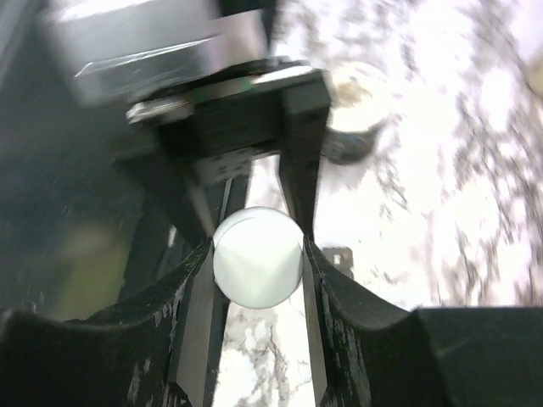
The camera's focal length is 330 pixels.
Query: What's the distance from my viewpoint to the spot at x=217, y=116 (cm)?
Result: The depth is 15.0 centimeters.
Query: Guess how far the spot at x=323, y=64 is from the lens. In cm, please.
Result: The depth is 54.5 centimeters.
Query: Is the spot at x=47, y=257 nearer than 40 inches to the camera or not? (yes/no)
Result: yes
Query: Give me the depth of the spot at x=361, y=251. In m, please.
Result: The camera is 0.446 meters from the spot at x=361, y=251.
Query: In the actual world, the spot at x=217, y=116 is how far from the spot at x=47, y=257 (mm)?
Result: It's about 488 millimeters.
